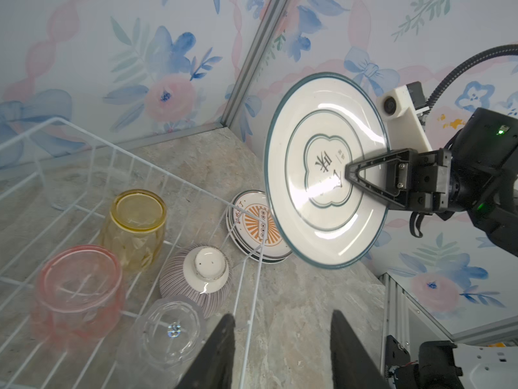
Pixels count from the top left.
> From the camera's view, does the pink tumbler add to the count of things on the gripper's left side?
Yes.
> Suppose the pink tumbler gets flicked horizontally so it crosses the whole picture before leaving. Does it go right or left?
Right.
